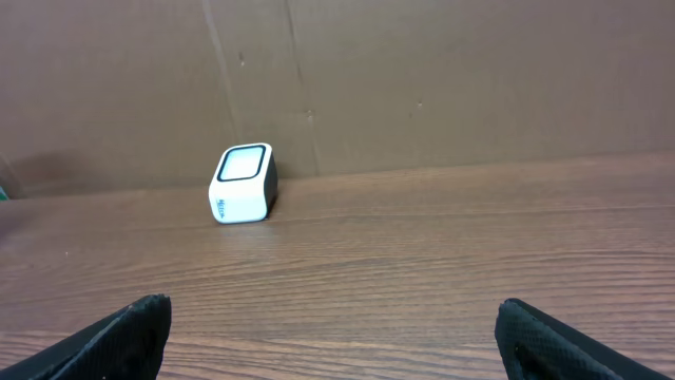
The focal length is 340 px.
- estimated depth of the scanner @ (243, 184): 51.2 centimeters
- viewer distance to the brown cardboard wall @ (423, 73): 53.1 centimeters
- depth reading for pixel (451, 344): 28.4 centimeters
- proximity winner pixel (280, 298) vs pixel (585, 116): Pixel (280, 298)
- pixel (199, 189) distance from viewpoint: 68.6 centimeters
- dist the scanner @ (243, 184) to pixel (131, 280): 19.3 centimeters
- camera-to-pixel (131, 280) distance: 44.3 centimeters
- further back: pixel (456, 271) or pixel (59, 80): Pixel (59, 80)
